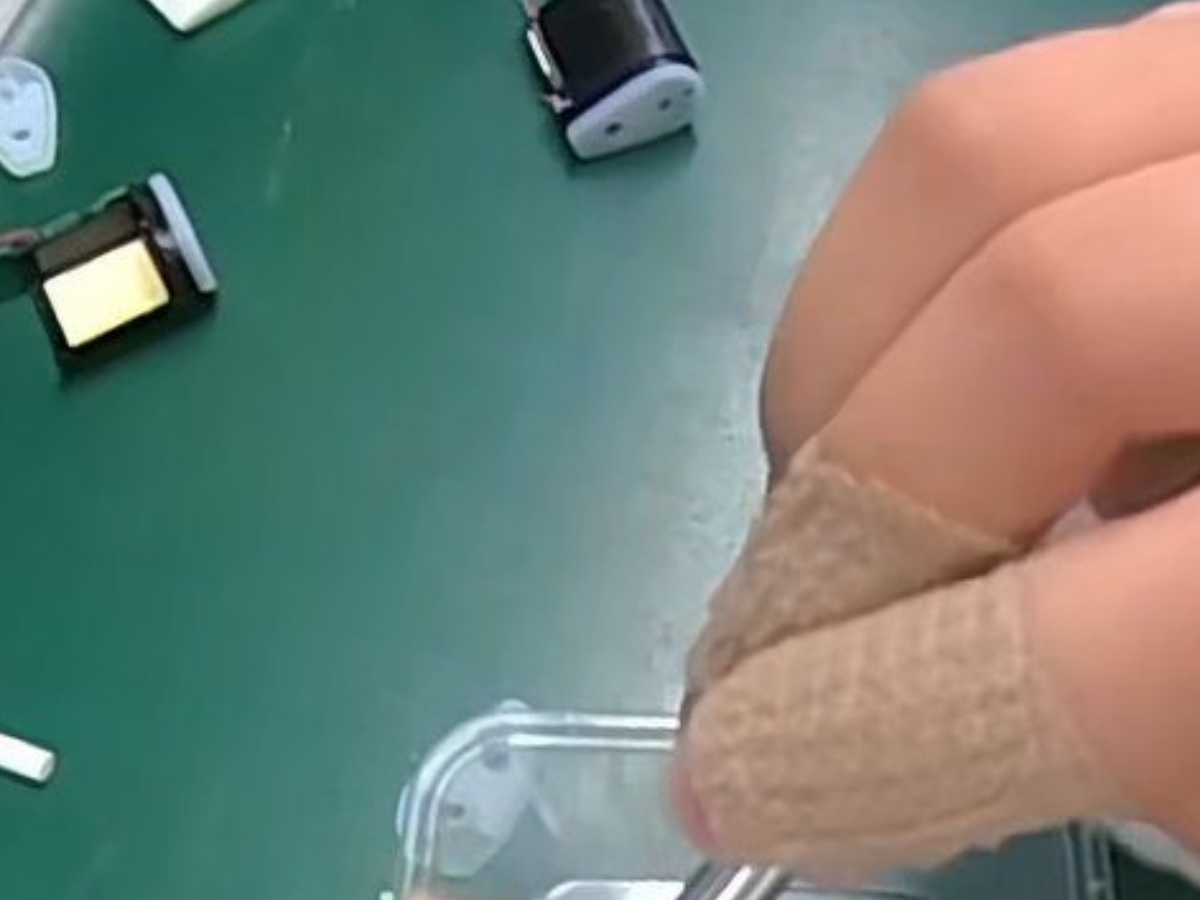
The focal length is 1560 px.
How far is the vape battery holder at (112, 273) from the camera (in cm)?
37.1
